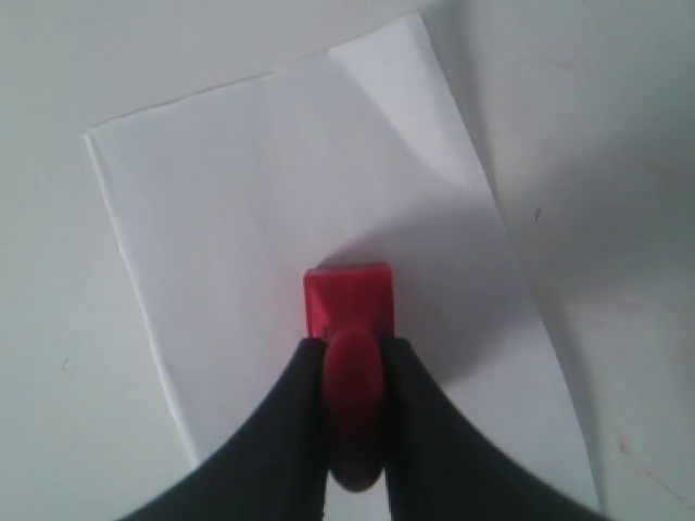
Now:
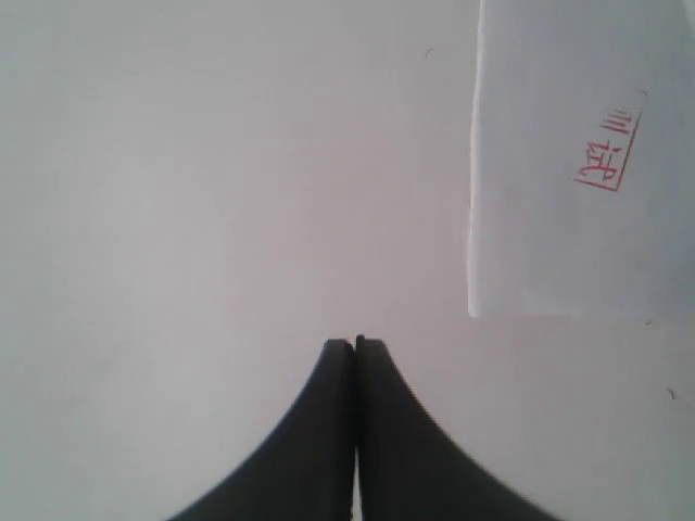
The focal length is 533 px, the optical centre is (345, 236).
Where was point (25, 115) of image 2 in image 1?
out of view
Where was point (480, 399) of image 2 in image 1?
out of view
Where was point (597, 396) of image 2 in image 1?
out of view
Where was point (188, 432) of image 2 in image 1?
out of view
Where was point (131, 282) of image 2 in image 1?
out of view
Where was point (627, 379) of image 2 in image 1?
out of view
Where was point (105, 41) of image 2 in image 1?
out of view
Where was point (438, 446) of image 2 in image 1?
on the gripper
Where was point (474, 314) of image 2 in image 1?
out of view
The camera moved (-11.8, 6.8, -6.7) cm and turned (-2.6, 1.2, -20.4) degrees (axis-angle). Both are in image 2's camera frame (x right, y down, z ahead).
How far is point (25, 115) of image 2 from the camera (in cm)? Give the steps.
Match in image 1: out of view, so can't triangulate
Depth by eye ≈ 21.3 cm
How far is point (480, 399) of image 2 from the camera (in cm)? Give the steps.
Match in image 1: out of view, so can't triangulate
Depth by eye ≈ 22.2 cm
